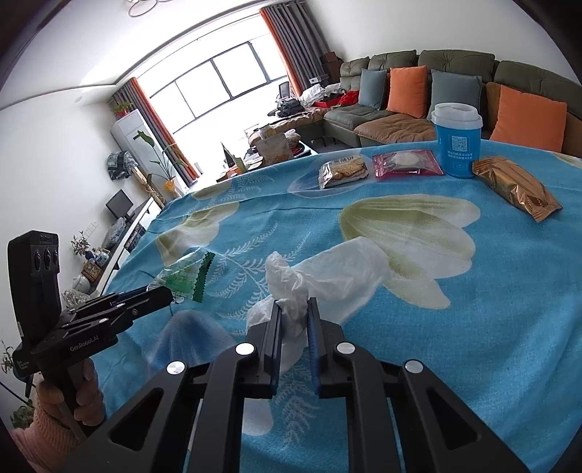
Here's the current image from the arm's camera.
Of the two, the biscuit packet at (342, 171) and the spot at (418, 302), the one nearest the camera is the spot at (418, 302).
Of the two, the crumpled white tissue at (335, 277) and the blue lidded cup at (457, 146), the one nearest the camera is the crumpled white tissue.
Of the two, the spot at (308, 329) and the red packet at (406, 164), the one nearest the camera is the spot at (308, 329).
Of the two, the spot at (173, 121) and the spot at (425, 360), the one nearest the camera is the spot at (425, 360).
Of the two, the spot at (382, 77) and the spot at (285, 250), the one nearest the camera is the spot at (285, 250).
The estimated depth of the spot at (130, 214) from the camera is 238 cm.
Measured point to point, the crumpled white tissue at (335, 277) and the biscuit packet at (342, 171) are 17 cm apart.
